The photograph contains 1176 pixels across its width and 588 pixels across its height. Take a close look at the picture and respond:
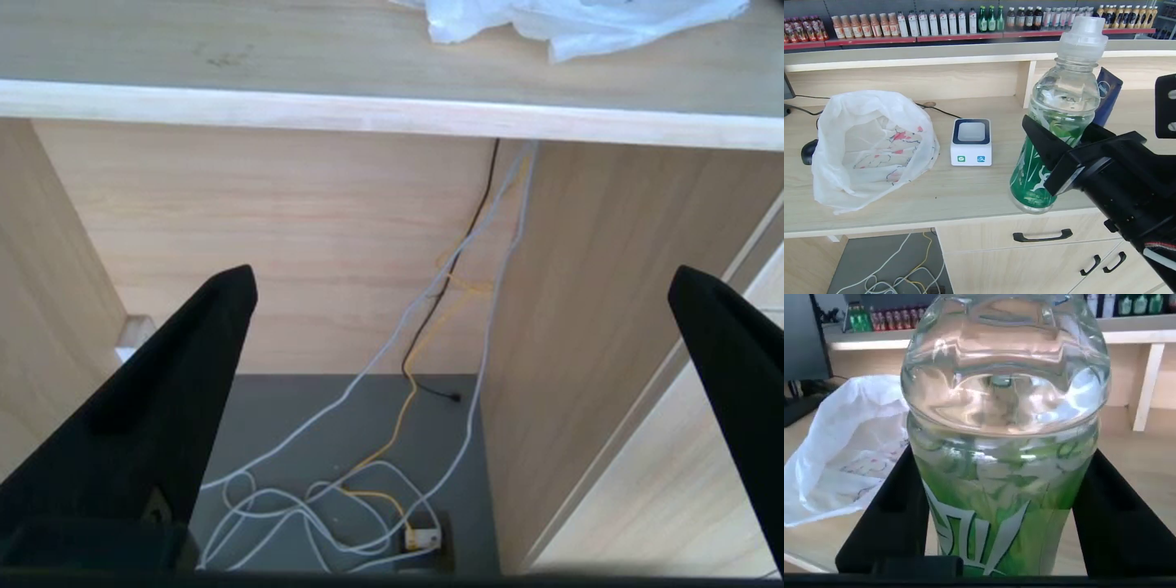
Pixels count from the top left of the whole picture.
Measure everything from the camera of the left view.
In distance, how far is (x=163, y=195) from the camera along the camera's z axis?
0.921 m

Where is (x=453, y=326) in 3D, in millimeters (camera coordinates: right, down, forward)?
(133, 73, 1146)

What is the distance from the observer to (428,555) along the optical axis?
3.362 feet

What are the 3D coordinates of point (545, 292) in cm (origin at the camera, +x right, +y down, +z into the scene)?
(22.3, -0.2, 77.5)

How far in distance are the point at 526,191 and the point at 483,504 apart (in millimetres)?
631

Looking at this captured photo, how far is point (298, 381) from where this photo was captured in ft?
4.127

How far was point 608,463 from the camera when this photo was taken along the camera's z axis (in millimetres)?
548

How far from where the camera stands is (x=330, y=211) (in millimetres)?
941

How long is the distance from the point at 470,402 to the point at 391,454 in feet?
0.710

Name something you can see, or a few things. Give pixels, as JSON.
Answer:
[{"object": "loose cables", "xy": [396, 490]}, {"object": "bag", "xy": [558, 20]}]

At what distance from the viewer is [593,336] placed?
0.602 meters

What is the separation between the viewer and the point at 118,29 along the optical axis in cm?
25.5

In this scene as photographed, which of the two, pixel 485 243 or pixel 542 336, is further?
pixel 485 243

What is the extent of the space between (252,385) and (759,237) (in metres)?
1.109

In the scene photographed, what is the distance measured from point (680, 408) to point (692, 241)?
0.151 metres

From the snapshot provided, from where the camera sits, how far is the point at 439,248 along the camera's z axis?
99.9 centimetres

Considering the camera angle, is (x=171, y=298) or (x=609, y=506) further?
(x=171, y=298)

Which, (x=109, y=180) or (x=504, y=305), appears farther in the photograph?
(x=504, y=305)
